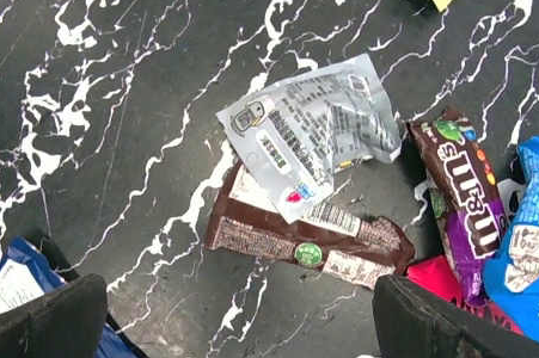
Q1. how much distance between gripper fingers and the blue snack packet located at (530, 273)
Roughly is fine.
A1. 18 cm

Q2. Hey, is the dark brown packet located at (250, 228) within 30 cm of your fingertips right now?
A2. Yes

